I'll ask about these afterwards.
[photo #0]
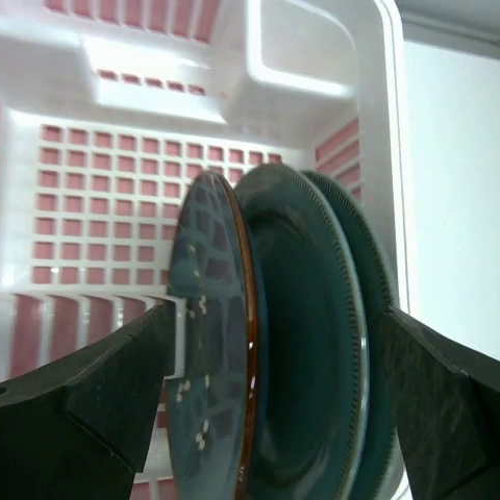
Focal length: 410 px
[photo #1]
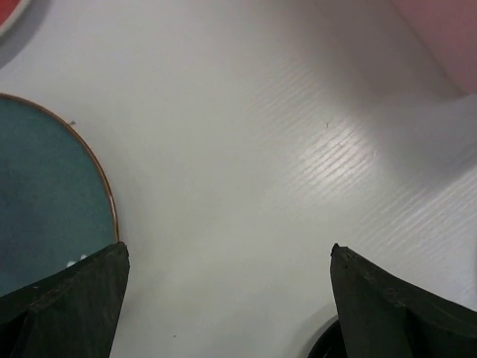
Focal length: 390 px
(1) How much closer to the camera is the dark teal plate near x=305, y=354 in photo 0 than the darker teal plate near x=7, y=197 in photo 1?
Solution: 2.9 inches
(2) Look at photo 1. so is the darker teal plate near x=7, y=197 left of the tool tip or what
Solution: yes
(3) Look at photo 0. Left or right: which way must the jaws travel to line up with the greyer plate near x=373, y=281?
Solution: right
